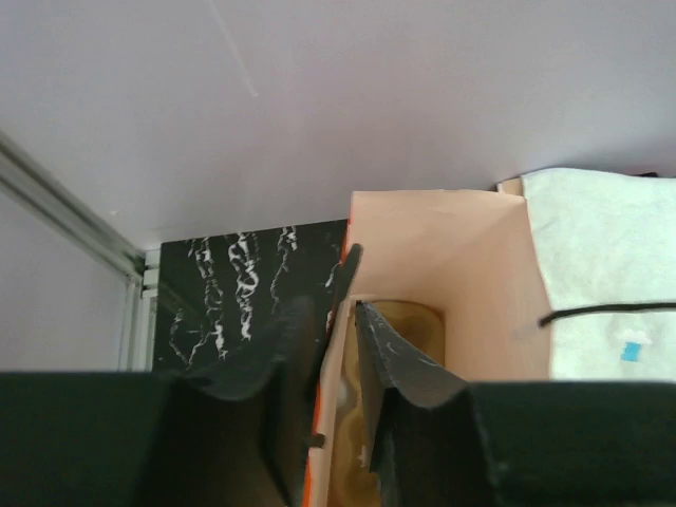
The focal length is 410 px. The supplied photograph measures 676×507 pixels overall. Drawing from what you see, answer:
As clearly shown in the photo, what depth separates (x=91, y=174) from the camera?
417 millimetres

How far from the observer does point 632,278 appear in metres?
0.45

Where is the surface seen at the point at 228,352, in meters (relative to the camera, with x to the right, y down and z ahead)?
(-0.025, 0.021, 0.093)

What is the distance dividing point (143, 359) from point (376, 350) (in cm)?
48.6

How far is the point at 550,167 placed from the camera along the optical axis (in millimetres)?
504

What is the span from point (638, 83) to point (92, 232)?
0.60m

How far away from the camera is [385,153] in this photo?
1.461 feet

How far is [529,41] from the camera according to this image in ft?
1.10

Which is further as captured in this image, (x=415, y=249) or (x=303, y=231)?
(x=303, y=231)

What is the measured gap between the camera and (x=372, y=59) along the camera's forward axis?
33.3cm

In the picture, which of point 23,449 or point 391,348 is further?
point 391,348

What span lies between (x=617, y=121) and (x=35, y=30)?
536 mm

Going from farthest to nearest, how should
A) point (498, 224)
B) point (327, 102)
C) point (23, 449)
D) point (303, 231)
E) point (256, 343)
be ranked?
point (303, 231) → point (327, 102) → point (498, 224) → point (256, 343) → point (23, 449)

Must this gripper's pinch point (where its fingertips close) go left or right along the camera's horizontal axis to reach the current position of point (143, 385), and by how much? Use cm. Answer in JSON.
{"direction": "left", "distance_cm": 1.7}

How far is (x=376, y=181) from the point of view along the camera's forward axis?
0.49 m

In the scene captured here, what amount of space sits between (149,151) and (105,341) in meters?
0.25

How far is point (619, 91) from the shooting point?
1.312 ft

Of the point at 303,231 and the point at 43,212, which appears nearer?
the point at 43,212

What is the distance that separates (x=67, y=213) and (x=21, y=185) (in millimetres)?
60

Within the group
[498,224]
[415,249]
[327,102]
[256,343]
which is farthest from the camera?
[327,102]

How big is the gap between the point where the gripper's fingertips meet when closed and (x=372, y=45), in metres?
0.25

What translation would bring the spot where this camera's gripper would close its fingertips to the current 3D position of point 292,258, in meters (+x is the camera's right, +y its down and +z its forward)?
(-0.060, -0.018, 0.393)

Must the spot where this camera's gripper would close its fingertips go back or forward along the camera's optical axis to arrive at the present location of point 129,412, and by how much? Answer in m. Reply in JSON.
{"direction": "back", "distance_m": 0.111}

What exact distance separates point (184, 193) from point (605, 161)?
0.51 m

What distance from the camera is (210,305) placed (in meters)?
0.52

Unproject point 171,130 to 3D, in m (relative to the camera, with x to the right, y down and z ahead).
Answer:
(-0.154, -0.116, 0.376)

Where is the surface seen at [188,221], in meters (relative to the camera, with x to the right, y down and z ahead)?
(-0.192, -0.046, 0.521)
